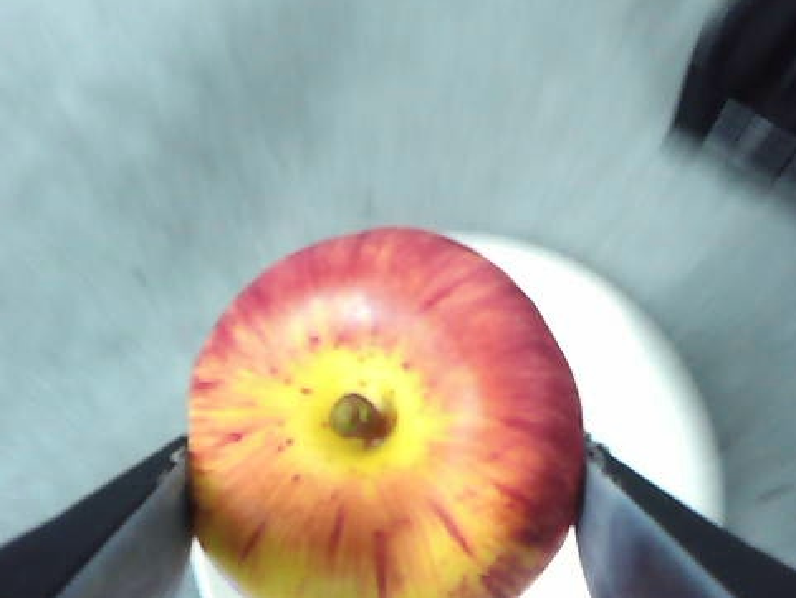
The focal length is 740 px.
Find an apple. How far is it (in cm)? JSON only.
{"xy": [386, 416], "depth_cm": 11.3}
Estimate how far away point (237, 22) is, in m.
0.407
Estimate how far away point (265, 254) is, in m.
0.358
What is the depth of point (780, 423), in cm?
29.1
